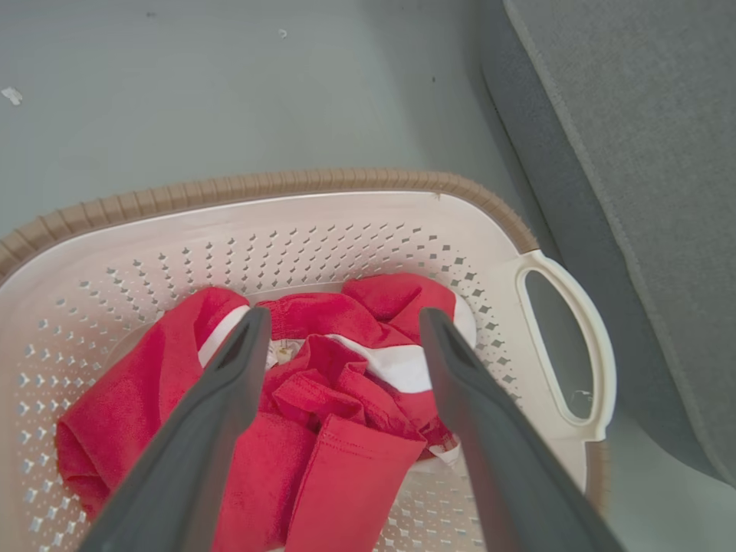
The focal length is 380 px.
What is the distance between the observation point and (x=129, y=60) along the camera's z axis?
318 millimetres

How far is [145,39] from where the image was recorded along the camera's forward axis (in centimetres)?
32.8

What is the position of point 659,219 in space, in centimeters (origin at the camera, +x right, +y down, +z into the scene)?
(22.8, -4.4, 29.4)

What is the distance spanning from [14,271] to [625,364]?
45.1 cm

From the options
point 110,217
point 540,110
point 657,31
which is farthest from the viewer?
point 540,110

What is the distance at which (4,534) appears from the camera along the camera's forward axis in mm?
145

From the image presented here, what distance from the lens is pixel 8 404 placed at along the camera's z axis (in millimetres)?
167

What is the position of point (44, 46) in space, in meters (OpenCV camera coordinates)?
(-0.274, -0.195, 0.289)

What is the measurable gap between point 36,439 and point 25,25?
1.103 ft

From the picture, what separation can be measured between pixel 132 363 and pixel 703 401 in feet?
1.372

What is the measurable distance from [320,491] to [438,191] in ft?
0.613

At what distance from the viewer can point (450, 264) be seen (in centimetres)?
27.7

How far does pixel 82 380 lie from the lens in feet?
0.758

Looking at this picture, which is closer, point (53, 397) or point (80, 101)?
point (53, 397)

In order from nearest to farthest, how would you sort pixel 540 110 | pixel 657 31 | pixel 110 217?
pixel 110 217 → pixel 657 31 → pixel 540 110

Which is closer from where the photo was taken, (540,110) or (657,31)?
(657,31)

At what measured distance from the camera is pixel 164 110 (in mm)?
325

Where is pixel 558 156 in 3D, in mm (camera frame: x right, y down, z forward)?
(178, -112, 352)

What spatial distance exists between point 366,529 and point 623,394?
0.305m

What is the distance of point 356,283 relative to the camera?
0.926 ft

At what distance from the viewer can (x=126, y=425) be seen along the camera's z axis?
0.197 m

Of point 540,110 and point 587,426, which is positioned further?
point 540,110

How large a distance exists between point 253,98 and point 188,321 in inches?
9.97
